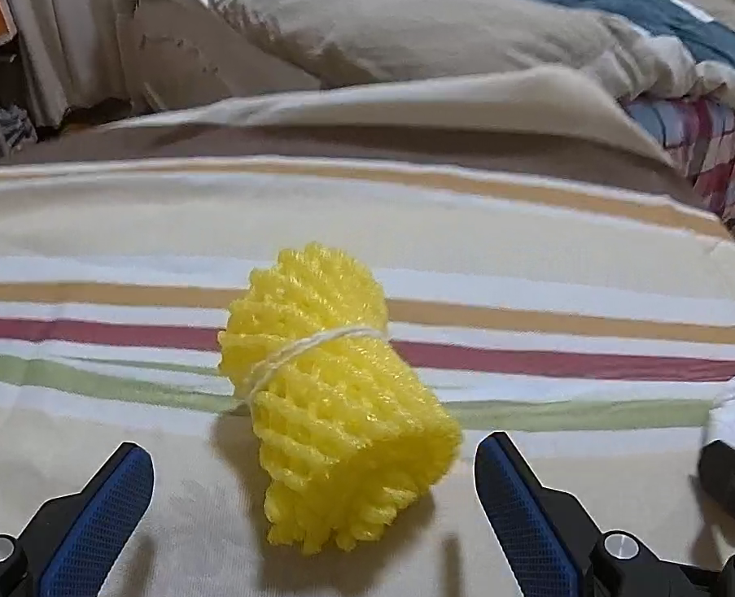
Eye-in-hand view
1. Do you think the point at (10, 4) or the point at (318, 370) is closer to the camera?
point at (318, 370)
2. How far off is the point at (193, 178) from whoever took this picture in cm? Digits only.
23.4
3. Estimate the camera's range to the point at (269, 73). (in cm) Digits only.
48.2
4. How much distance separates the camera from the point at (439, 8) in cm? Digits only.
37.0
